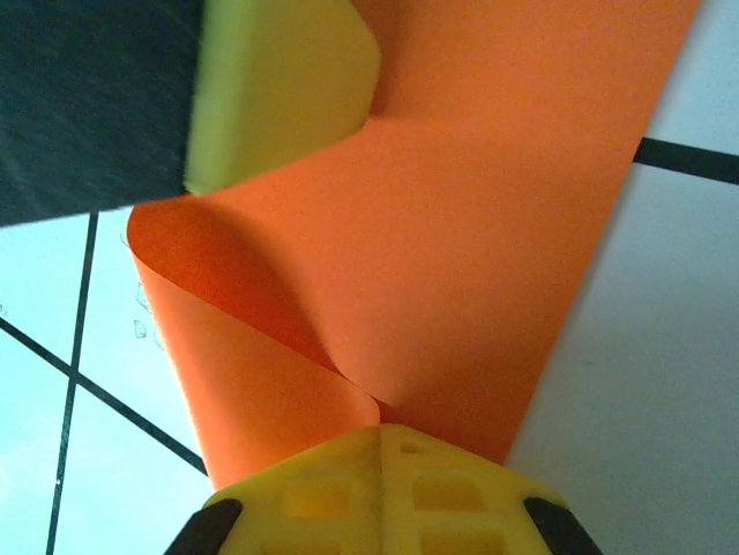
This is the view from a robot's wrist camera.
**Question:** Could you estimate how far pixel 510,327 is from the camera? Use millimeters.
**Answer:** Roughly 82 mm.

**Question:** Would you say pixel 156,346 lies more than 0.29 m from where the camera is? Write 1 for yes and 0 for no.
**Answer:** 0

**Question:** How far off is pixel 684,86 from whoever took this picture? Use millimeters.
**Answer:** Roughly 68 mm.

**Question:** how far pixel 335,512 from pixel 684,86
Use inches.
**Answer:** Roughly 3 in.

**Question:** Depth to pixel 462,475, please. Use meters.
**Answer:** Roughly 0.07 m.

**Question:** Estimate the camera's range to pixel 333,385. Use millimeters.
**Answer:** Roughly 100 mm.

